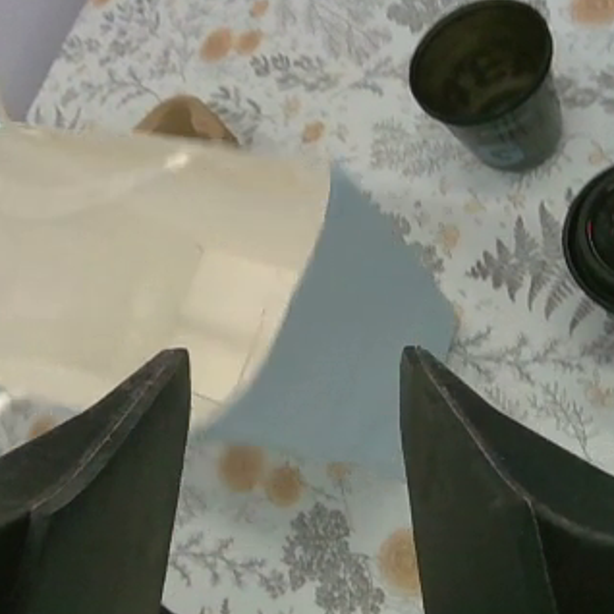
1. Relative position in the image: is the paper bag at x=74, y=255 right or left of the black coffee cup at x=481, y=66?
Left
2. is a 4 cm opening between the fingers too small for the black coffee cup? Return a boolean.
True
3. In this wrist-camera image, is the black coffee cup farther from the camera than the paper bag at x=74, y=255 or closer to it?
Farther
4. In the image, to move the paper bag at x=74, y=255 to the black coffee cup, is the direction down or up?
Up
